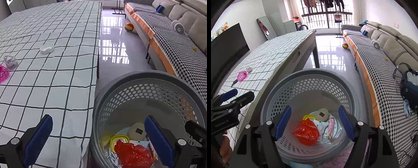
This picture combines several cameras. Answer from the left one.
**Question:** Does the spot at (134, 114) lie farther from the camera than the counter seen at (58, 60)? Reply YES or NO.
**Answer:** YES

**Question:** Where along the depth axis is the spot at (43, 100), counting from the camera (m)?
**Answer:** 0.195m

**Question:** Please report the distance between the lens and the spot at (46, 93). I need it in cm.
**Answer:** 20.5cm

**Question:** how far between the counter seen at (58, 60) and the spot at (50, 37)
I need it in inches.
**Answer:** 5.5in

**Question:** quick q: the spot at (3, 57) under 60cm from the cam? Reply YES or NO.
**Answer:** YES

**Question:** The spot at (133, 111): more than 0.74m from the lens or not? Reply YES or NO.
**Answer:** NO

